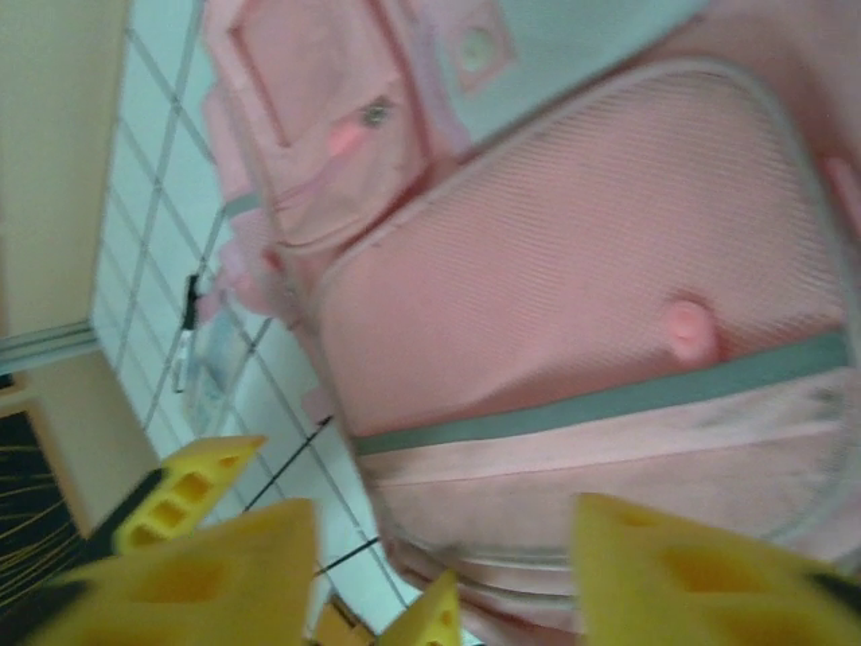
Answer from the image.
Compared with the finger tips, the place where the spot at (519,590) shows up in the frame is lower.
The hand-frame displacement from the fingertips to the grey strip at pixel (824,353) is 10.1 centimeters to the right, 0.5 centimeters up and 5.3 centimeters forward.
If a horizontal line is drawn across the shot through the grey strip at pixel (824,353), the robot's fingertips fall below it.
